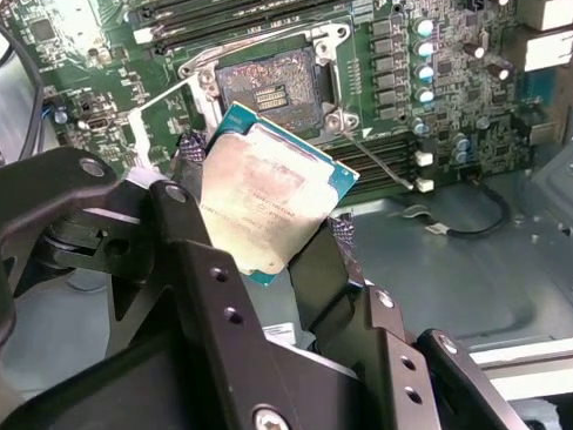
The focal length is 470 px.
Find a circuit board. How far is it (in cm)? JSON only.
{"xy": [350, 48], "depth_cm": 27.2}
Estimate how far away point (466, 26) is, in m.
0.263
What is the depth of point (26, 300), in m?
0.347
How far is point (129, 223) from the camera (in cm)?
10.3
